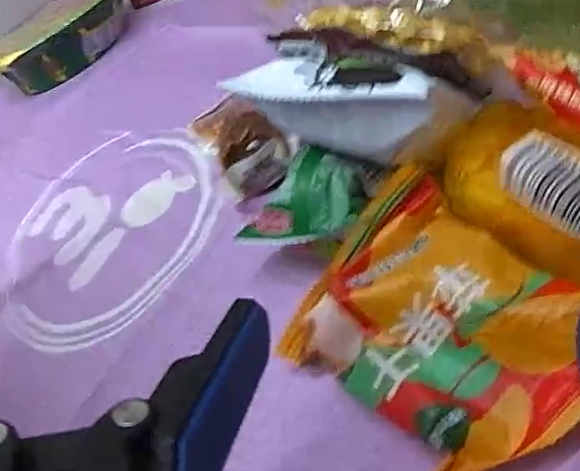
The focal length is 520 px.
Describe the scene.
A pile of colourful snack-like packets lies on a purple surface printed with a white circular emblem. Part of a dark gripper reaches in from the lower left, and a dark container with a yellowish-green rim sits in the top left corner. The image is slightly blurry.
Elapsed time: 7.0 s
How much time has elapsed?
The elapsed time is 7.0 s.
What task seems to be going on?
Probably picking up or sorting packets
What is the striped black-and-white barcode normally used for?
Scanning to identify a product
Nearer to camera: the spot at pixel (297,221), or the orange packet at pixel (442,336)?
The orange packet at pixel (442,336).
